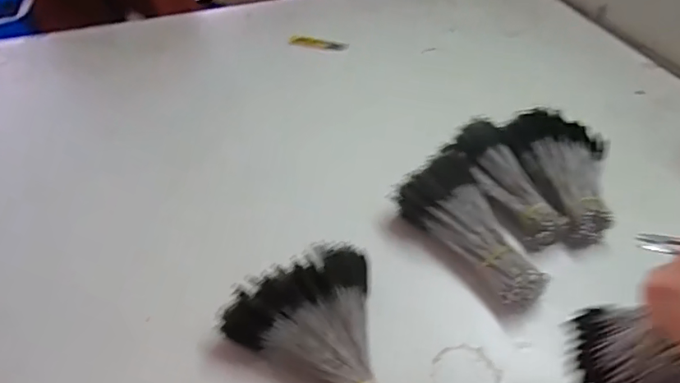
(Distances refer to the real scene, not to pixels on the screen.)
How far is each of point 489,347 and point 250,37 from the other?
83.1cm

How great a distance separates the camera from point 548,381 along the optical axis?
515mm

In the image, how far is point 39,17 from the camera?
1553 mm

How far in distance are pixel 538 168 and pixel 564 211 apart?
6.6 centimetres

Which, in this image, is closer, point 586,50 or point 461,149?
point 461,149

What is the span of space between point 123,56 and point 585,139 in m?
0.913

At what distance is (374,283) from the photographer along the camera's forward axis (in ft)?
1.980

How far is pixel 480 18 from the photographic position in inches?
45.26

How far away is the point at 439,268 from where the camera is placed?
2.027ft

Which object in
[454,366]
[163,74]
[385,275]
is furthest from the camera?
[163,74]

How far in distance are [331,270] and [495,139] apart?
30.0 cm

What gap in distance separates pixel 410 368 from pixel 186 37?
899mm

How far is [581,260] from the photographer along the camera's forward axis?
618 mm

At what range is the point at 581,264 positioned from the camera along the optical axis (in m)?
0.612

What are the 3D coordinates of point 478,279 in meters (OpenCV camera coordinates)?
(0.154, 0.097, 0.600)

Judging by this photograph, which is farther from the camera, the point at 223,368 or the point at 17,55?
the point at 17,55

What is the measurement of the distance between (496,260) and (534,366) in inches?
4.56

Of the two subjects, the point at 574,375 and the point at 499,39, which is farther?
the point at 499,39

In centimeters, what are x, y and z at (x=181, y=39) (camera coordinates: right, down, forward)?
(-34.1, -32.8, 116.2)

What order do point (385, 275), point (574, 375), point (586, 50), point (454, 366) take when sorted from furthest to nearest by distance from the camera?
point (586, 50), point (385, 275), point (454, 366), point (574, 375)

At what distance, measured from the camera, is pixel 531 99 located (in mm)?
960

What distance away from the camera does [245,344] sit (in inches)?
21.63

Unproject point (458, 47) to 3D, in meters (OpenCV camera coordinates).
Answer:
(0.233, -0.283, 1.060)
